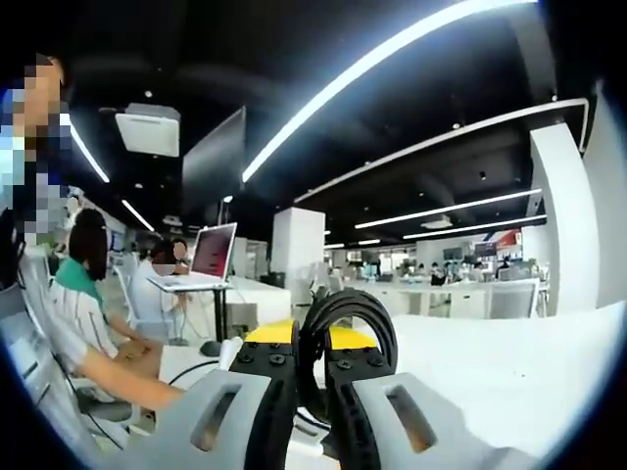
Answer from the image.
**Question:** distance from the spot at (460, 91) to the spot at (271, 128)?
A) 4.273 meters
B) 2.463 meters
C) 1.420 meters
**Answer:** B

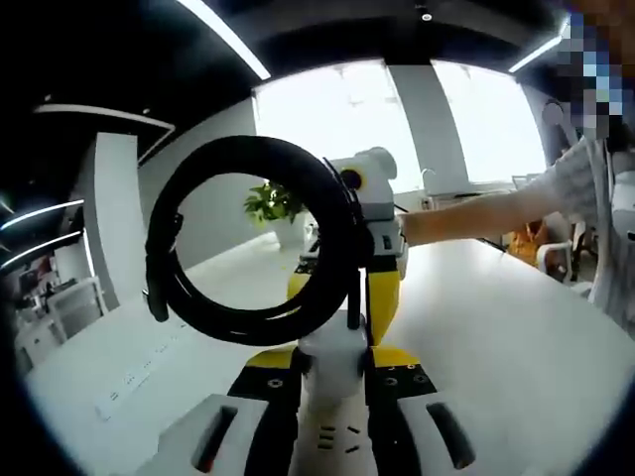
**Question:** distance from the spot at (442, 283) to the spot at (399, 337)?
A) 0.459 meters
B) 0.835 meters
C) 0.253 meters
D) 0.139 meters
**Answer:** D

